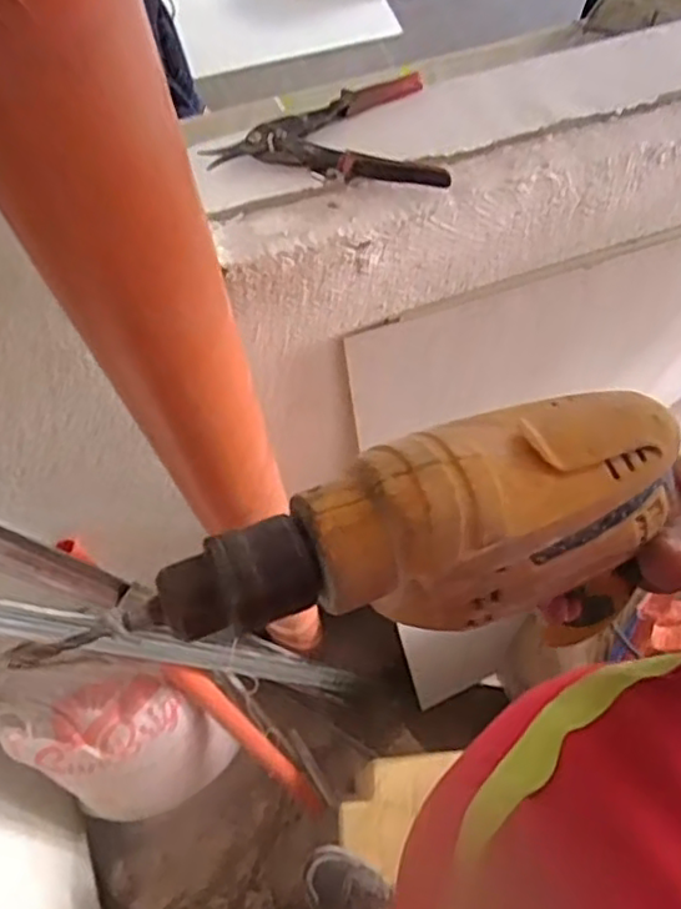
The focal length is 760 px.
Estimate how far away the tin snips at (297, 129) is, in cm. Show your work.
Opposite edges: (203, 151), (451, 184)
Actual size ≈ 24.5 cm
Size in the image = √((451 − 203)² + (184 − 151)²) = 250 px
Depth = focal length × actual size / size in the image = 760 × 24.5 / 250 = 74.5 cm
